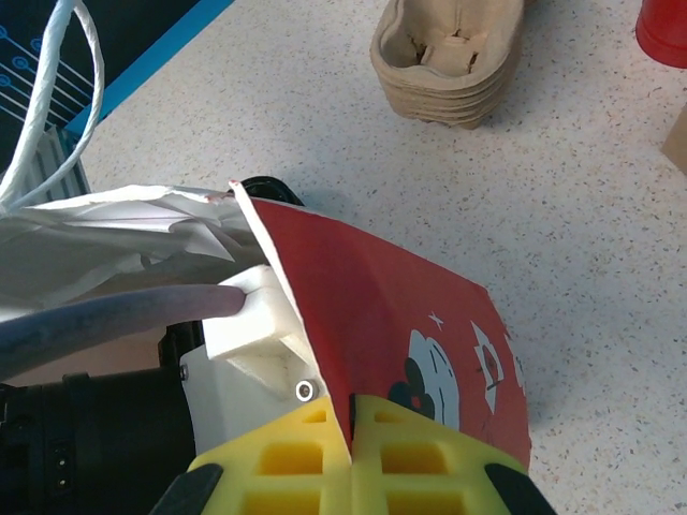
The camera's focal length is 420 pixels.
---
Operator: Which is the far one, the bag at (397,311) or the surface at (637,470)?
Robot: The surface at (637,470)
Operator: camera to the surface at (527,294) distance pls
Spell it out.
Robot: Thirty-two centimetres
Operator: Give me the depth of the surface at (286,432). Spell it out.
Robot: Seven centimetres
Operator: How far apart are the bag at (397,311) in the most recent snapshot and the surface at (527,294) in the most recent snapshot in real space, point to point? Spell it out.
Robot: Twenty-four centimetres
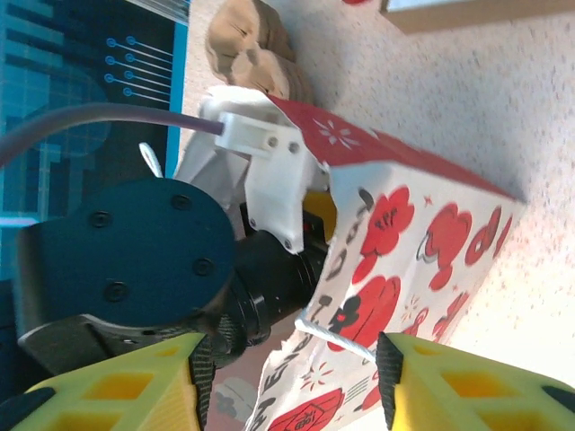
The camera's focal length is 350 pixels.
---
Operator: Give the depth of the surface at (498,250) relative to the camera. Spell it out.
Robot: Thirty-one centimetres
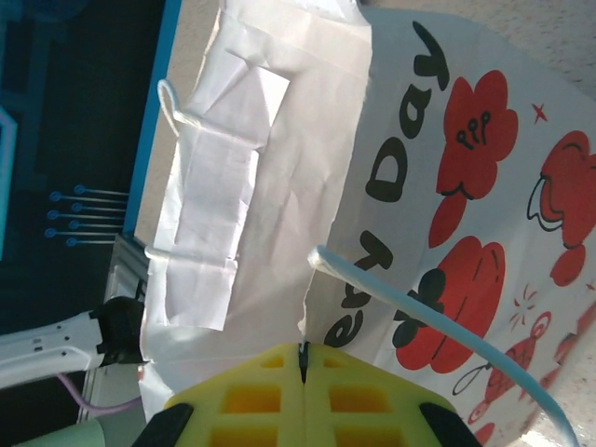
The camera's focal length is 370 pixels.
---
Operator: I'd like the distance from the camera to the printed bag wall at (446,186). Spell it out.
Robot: Twelve centimetres
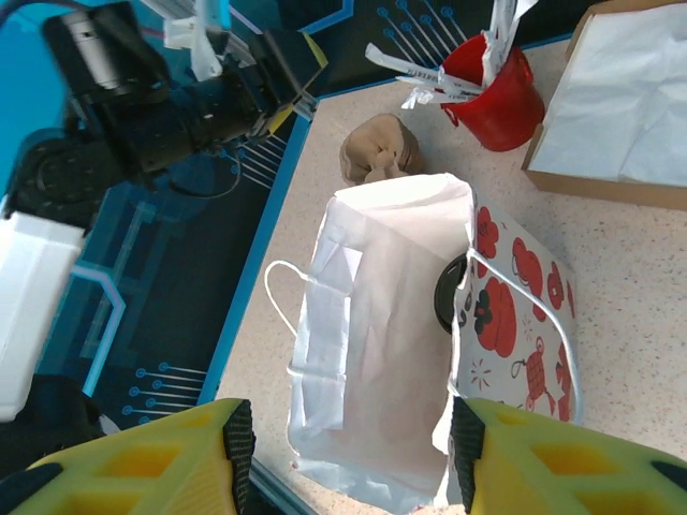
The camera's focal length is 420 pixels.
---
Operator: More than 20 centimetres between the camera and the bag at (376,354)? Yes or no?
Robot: Yes
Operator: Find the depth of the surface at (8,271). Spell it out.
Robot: Thirty-two centimetres
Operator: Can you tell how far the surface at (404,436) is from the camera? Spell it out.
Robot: Thirty-nine centimetres
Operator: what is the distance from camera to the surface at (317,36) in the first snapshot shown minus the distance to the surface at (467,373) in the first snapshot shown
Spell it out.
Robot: Thirty-six centimetres
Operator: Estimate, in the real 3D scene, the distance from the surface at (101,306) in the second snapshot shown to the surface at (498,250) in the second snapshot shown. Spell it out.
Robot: Thirty-two centimetres
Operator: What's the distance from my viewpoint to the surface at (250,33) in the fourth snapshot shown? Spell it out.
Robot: Eighty centimetres
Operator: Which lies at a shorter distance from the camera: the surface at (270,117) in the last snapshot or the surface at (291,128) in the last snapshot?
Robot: The surface at (270,117) in the last snapshot
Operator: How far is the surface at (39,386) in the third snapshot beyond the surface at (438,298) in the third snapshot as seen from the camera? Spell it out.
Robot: Sixty-five centimetres
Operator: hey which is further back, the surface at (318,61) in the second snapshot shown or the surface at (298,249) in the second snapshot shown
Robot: The surface at (318,61) in the second snapshot shown
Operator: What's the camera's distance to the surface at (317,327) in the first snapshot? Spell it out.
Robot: Eight centimetres
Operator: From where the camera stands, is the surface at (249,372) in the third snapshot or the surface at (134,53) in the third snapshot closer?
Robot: The surface at (249,372) in the third snapshot
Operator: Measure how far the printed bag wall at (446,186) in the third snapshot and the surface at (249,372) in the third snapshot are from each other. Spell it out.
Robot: Nine centimetres
